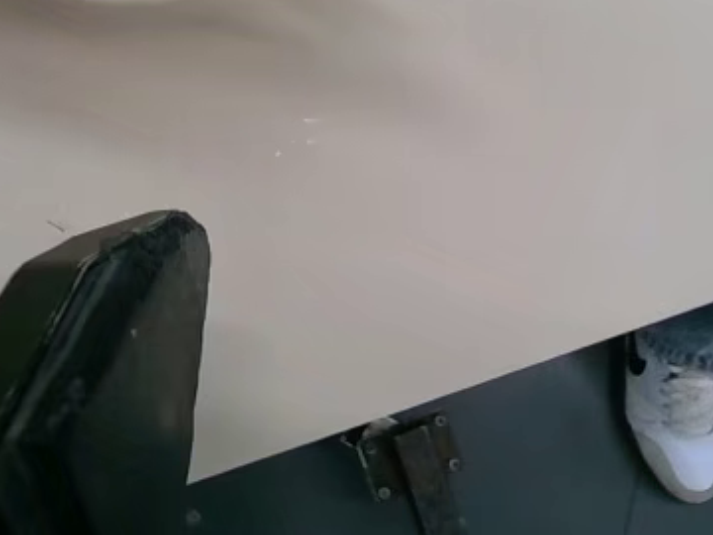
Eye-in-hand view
distance camera pixel (22,302)
Answer: 0.070 m
Judging from the image, how far is pixel (157,320) from pixel (42,367)?
Answer: 0.018 m
Between pixel (22,302) and pixel (304,46), how far is it?
Answer: 0.109 m
Need to know how much deeper pixel (88,26) is than pixel (60,379).
Answer: 0.093 m
